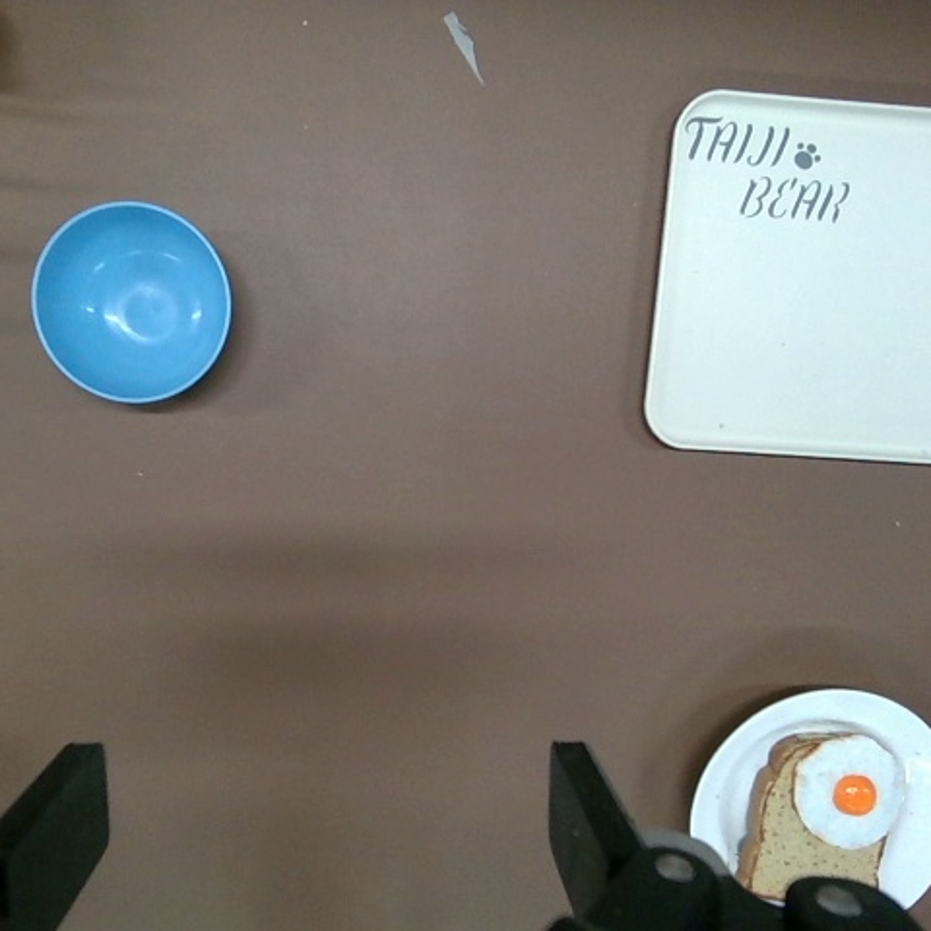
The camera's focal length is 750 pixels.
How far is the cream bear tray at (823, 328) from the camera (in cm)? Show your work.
Physical span ≈ 26.5 cm
Opposite edges: (817, 454), (839, 102)
Apparent span = sqrt((839 - 817)^2 + (454 - 102)^2) = 353 px
Distance from the camera = focal length * physical span / apparent span = 750 * 26.5 / 353 = 56.3 cm
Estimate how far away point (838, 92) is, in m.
0.558
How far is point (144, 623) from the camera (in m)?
0.593
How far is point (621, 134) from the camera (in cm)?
55.7
